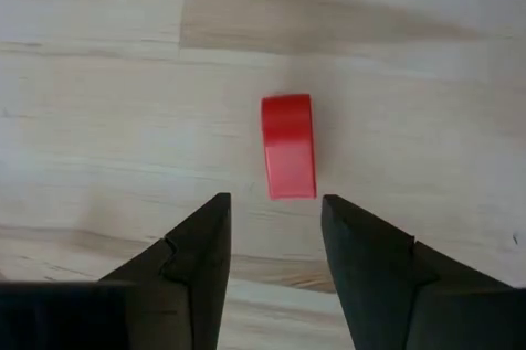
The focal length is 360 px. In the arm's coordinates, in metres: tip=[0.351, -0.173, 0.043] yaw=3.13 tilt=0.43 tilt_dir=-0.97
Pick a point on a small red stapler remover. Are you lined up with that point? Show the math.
Small red stapler remover: at (287, 134)
Where the gripper would land: (299, 200)
Offset right in the picture ≈ -0.001 m
Offset up in the picture ≈ 0.026 m
Picture right, in the arm's axes = (cos(yaw), sin(yaw)) = (cos(3.13), sin(3.13)) = (-1.000, 0.012)
Picture up, in the arm's axes = (-sin(yaw), cos(yaw)) = (-0.012, -1.000)
Move = offset right × picture right + offset up × picture up = -0.001 × (-1.000, 0.012) + 0.026 × (-0.012, -1.000) = (0.001, -0.026) m
New position = tip + move = (0.351, -0.173) + (0.001, -0.026) = (0.352, -0.199) m
Length of the move = √(0.001² + (-0.026)²) = 0.026 m
Lined up (within 0.02 m)? 0.026 ≥ 0.02, so no
